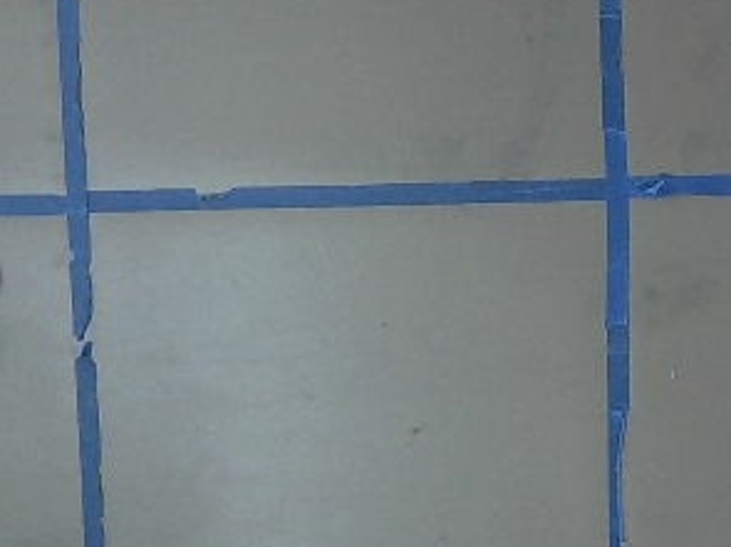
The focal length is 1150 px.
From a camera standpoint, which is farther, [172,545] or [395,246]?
[172,545]

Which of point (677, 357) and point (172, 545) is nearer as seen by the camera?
point (677, 357)

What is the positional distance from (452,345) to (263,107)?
0.135 metres

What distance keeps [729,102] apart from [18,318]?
1.098 ft

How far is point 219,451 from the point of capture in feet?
1.797

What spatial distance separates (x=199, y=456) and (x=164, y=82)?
6.73 inches

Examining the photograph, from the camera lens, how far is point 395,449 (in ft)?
1.752

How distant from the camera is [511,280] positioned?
1.679 ft

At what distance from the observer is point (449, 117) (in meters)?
0.504

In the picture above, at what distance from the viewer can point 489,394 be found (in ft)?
1.715

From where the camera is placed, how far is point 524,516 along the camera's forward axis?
20.86 inches

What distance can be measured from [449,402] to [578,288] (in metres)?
0.078

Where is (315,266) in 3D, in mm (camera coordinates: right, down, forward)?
(-22, -4, 525)

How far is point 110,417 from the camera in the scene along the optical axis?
1.815 feet

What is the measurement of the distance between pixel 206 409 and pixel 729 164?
0.260 meters

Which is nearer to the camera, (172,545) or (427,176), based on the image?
(427,176)

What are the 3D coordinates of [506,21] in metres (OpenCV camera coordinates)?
(0.061, -0.110, 0.492)

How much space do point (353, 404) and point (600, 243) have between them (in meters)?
0.134

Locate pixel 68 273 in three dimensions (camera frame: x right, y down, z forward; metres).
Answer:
(-0.133, -0.001, 0.544)

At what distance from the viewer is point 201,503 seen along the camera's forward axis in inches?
21.78

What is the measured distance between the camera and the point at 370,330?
526 millimetres
